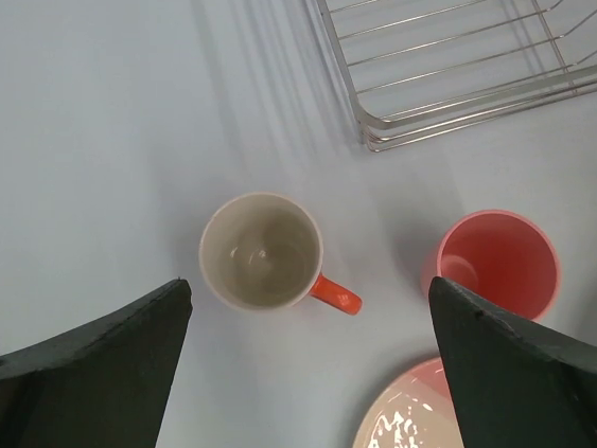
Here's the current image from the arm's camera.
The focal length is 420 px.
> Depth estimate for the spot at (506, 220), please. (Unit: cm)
27.0 centimeters.
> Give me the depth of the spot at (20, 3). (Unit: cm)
44.1 centimeters, roughly.
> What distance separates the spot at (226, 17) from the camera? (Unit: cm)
Depth: 42.6 centimeters.
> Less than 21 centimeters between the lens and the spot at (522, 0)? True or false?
False
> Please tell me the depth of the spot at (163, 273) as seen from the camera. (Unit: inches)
Somewhere near 14.8 inches.
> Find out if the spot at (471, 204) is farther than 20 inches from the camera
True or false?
False
